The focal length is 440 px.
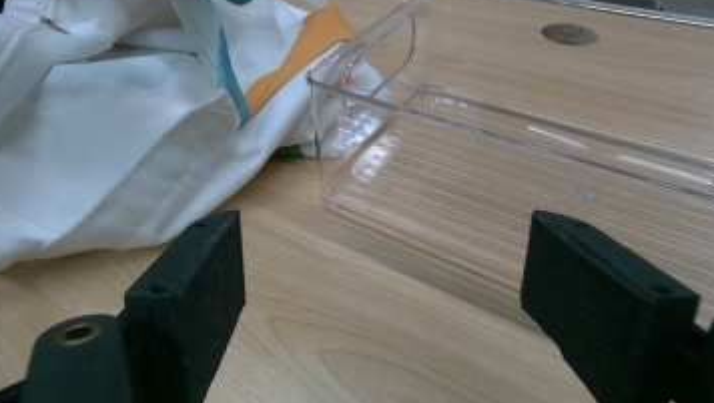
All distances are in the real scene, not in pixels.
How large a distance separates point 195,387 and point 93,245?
17.1cm

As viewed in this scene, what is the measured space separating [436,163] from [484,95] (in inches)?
3.77

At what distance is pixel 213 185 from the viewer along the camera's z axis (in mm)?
230

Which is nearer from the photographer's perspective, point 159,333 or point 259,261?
point 159,333

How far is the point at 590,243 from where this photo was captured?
0.082 metres

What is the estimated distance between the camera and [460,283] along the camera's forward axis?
0.683 ft

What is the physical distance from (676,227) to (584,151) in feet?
0.235

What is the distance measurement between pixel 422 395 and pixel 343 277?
0.217 ft

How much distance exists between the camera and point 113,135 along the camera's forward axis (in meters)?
0.260

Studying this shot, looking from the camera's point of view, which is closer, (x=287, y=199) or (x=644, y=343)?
(x=644, y=343)

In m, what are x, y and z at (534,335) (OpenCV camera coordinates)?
(0.076, 0.058, 0.188)

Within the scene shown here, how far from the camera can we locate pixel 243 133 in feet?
0.788

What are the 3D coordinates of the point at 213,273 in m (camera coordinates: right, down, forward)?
(-0.027, 0.014, 0.081)

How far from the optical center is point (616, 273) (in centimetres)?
7.4

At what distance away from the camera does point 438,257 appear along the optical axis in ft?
0.720

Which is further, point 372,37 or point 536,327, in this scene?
point 372,37

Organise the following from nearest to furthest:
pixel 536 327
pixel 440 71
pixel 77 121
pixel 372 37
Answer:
pixel 536 327, pixel 372 37, pixel 77 121, pixel 440 71

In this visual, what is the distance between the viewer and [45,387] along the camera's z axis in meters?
0.052

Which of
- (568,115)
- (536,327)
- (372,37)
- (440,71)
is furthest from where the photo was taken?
(440,71)

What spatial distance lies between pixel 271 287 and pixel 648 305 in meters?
0.168

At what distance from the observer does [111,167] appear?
9.93 inches

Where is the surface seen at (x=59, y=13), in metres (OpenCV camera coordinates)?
(-0.239, -0.151, 0.343)

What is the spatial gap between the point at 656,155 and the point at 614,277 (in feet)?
0.835
